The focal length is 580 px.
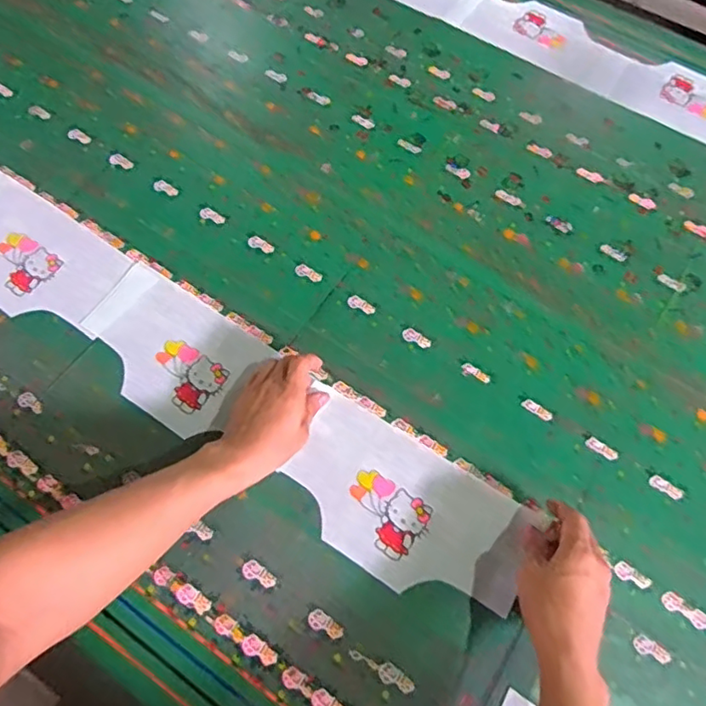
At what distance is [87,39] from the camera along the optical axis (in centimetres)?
86.5

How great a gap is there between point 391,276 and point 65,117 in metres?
0.517

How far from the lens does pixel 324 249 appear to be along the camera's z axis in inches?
28.45

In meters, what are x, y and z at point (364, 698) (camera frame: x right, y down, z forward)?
(0.009, 0.306, 0.533)

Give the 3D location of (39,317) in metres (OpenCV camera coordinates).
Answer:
(-0.362, -0.041, 0.654)

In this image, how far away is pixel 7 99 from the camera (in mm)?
795

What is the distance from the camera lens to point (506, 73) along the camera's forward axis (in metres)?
0.874

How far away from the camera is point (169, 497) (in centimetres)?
48.8

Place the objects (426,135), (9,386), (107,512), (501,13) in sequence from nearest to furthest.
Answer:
(107,512) < (9,386) < (426,135) < (501,13)

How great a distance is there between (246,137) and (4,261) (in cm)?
34.8

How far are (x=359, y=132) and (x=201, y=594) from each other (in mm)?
615

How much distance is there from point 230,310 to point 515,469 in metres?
0.363

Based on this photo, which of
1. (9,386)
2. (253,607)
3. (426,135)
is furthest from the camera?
(426,135)

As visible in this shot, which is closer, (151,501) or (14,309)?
(151,501)

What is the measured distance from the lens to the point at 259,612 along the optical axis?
552 mm

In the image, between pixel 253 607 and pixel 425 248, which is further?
pixel 425 248

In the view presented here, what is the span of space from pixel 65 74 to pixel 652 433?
0.929 m

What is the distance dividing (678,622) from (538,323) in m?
0.328

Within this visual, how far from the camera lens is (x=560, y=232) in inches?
29.64

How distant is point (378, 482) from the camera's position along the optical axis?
1.997 feet

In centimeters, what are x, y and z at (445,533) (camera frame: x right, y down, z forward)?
(9.1, 17.9, 59.3)

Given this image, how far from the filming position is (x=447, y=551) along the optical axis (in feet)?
1.923

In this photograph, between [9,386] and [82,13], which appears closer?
[9,386]
